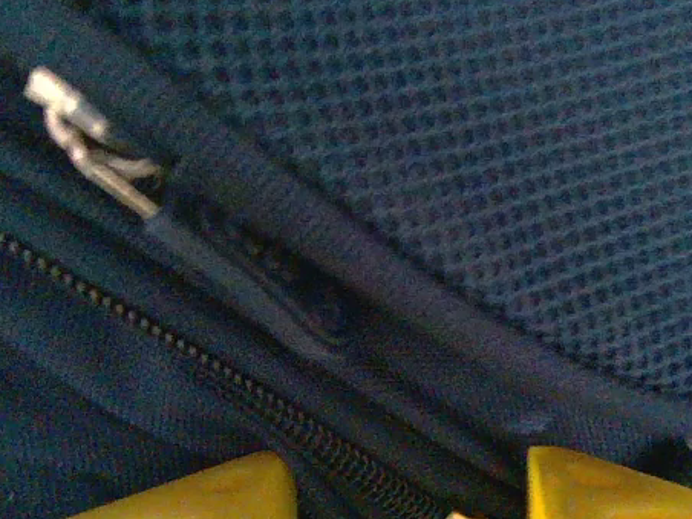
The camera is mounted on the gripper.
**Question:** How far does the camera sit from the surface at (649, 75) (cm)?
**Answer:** 7.7 centimetres

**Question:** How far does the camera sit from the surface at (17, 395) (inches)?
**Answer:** 3.4 inches

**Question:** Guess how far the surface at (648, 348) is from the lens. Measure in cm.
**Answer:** 8.0 centimetres

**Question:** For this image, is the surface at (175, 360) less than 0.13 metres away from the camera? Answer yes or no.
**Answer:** yes

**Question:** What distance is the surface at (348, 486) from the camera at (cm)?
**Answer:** 8.8 centimetres

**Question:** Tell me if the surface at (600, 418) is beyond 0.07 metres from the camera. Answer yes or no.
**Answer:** yes

